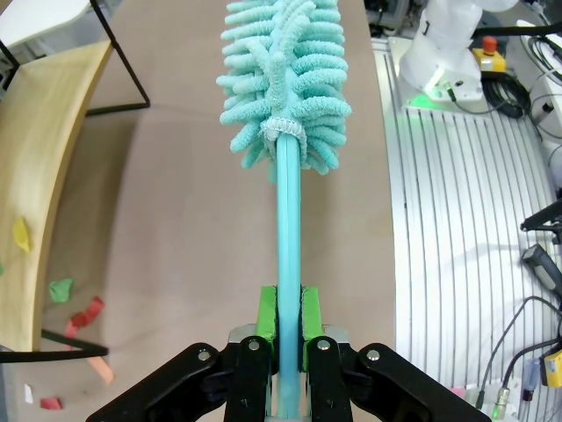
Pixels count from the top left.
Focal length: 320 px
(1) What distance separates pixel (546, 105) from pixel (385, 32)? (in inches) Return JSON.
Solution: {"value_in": 56.9}
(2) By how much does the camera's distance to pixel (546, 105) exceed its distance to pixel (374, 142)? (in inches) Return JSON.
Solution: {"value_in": 4.8}
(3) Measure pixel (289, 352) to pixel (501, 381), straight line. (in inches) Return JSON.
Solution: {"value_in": 23.4}
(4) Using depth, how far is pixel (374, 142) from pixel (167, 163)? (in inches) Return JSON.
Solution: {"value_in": 12.5}
